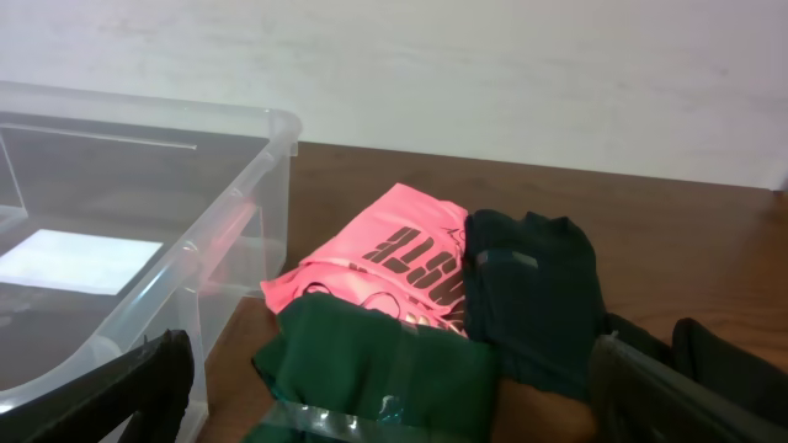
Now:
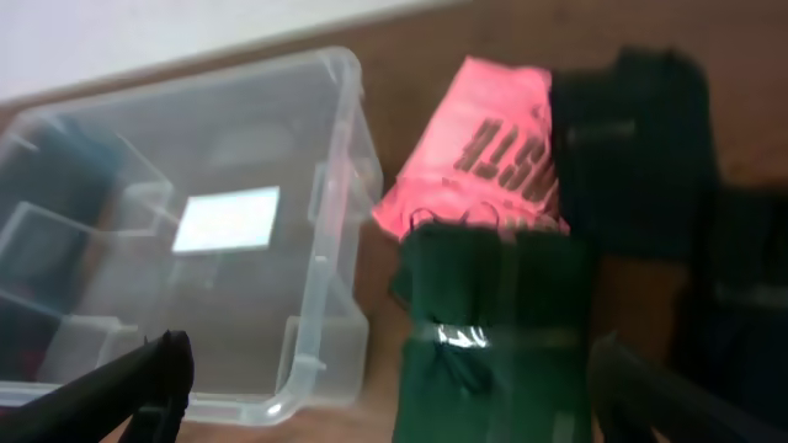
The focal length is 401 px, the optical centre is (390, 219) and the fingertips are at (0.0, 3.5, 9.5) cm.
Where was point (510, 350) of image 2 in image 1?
out of view
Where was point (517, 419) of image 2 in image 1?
out of view
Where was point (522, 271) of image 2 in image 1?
[418, 365]
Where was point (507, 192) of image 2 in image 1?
[414, 289]
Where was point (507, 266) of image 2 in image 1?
[403, 356]
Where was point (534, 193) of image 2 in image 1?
[441, 298]
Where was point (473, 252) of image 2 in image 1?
[367, 330]
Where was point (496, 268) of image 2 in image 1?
[390, 353]
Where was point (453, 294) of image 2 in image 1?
[333, 375]
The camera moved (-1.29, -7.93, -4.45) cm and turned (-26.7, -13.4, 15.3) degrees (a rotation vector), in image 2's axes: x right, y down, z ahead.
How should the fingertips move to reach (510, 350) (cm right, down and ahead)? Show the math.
In image 1: out of view, so can't triangulate
Depth ≈ 26.5 cm
Right of the camera = (x − centre x) × depth / focal length = (510 − 390) × 26.5 / 401 = 7.9 cm
Down from the camera = (y − centre y) × depth / focal length = (350 − 219) × 26.5 / 401 = 8.7 cm
Offset = (right, down, depth) − fingertips = (7.9, 8.7, 26.5) − (0.0, 3.5, 9.5) = (7.9, 5.2, 17.0) cm
Would the fingertips close on that exact spot? no
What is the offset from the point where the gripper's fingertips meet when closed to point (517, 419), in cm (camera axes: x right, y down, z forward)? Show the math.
In image 1: out of view, so can't triangulate
Depth ≈ 24.1 cm
Right of the camera = (x − centre x) × depth / focal length = (517 − 390) × 24.1 / 401 = 7.6 cm
Down from the camera = (y − centre y) × depth / focal length = (419 − 219) × 24.1 / 401 = 12.0 cm
Offset = (right, down, depth) − fingertips = (7.6, 12.0, 24.1) − (0.0, 3.5, 9.5) = (7.6, 8.5, 14.6) cm
Would the fingertips close on that exact spot? no
